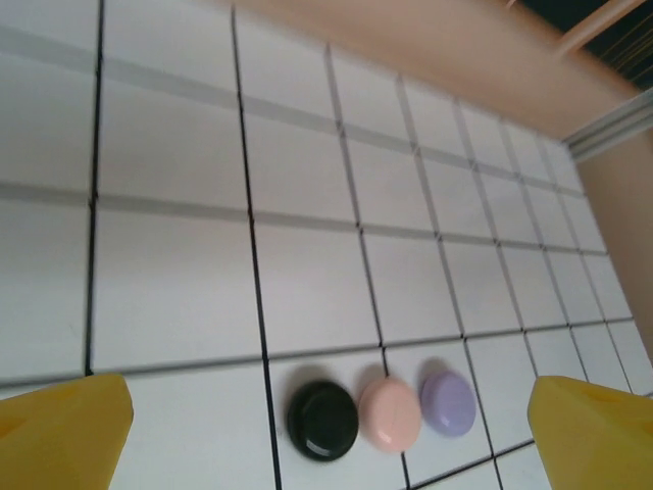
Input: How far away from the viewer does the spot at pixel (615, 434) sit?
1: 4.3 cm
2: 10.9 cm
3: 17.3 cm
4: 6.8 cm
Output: 4
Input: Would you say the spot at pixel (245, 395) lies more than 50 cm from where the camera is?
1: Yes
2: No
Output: 2
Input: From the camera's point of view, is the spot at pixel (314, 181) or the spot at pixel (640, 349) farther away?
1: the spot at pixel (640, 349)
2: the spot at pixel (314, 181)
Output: 1
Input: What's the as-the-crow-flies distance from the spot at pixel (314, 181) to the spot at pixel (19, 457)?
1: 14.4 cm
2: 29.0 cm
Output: 2
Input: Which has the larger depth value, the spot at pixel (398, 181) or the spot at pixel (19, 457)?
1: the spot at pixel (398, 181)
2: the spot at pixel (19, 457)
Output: 1
